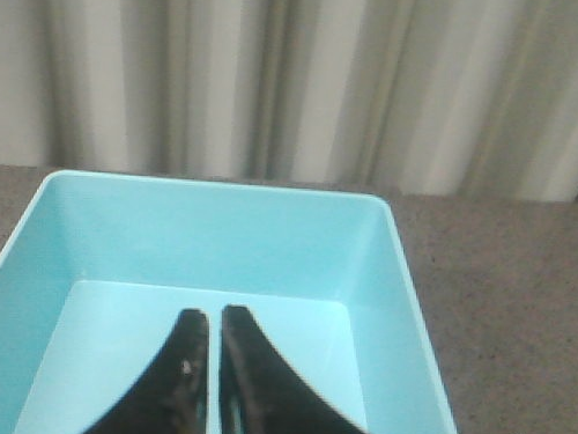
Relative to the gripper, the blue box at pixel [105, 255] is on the left.
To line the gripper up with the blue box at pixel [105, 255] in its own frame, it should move 77 mm to the left and 109 mm down.
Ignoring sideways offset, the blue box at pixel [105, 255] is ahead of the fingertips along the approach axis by 298 mm.
